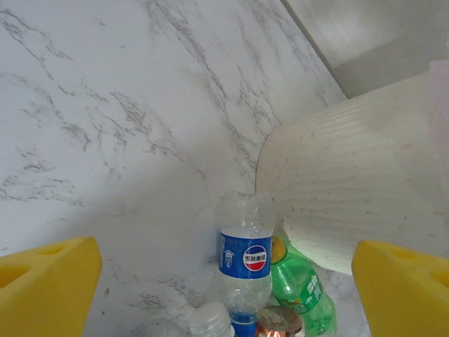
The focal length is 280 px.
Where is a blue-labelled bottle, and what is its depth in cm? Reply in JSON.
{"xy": [245, 217], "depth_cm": 28.0}
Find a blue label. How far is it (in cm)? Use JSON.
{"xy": [245, 258], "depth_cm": 27.7}
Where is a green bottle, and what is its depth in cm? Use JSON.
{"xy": [297, 283], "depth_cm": 33.0}
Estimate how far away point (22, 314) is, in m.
0.06
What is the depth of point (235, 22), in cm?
38.2
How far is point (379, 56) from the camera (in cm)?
53.0
